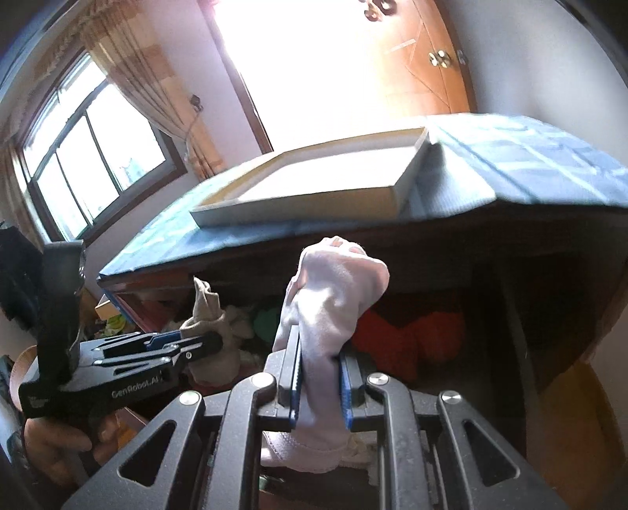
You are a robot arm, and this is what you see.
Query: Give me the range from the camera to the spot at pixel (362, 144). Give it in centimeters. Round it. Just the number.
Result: 37
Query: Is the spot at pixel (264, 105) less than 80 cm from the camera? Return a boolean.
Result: False
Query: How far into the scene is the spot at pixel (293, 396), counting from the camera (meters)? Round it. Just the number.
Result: 0.07
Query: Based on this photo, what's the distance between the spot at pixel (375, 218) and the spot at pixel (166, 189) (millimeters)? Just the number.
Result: 1643
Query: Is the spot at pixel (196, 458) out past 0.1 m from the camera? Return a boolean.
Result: False
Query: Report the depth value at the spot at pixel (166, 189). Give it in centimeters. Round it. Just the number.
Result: 133
